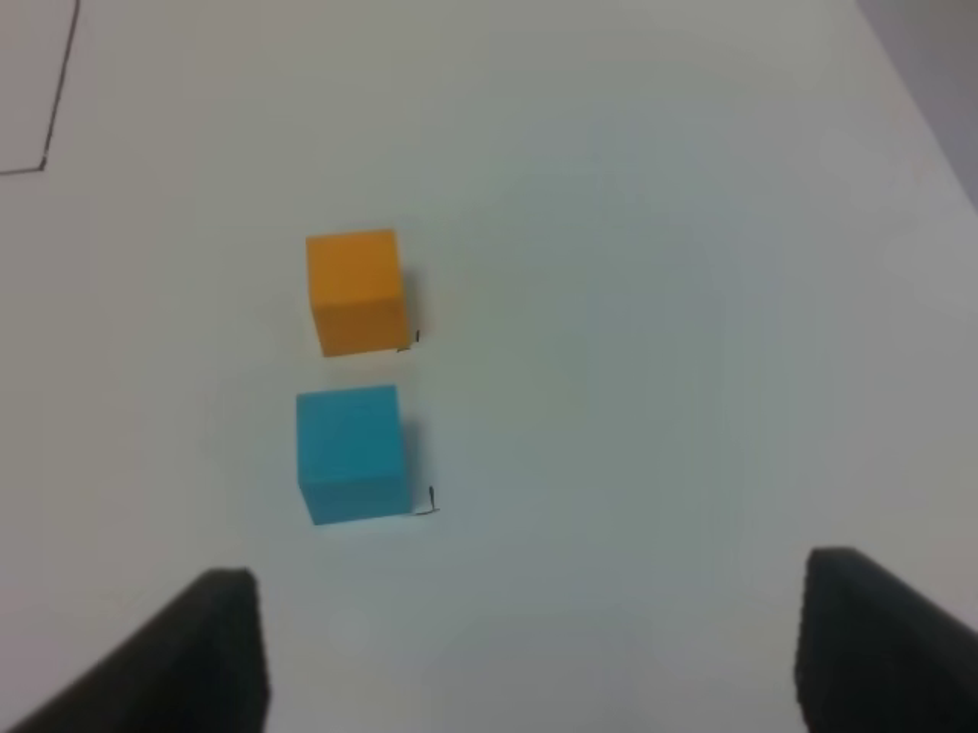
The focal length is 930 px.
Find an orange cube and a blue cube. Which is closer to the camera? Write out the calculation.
Orange cube: at (355, 289), depth ≈ 40.4 cm
Blue cube: at (352, 452), depth ≈ 36.0 cm
Comparison: 36.0 < 40.4
Closer to the camera: blue cube
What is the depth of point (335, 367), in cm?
43.0
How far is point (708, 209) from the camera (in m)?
0.49
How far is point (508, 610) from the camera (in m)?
0.36
